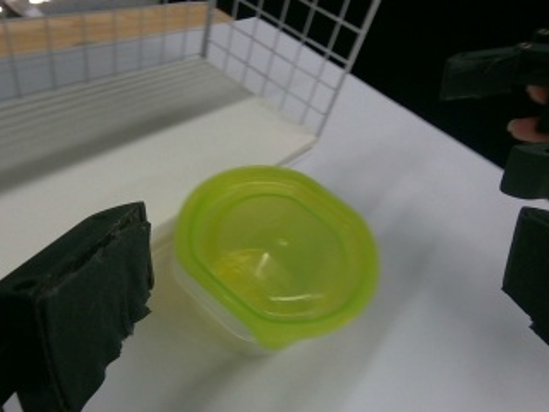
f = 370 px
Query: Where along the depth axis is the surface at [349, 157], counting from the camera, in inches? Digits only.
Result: 15
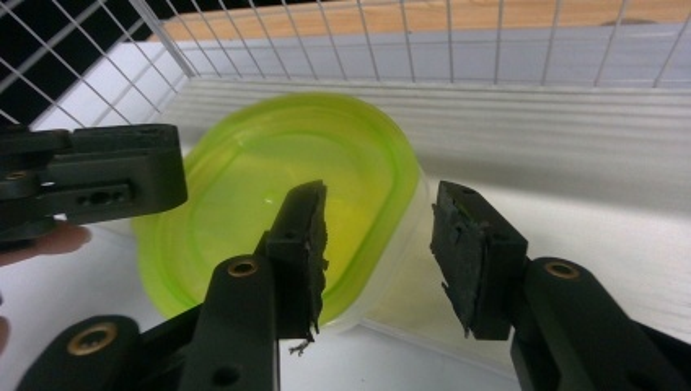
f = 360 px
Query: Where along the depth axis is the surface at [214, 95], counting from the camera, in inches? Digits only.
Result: 12
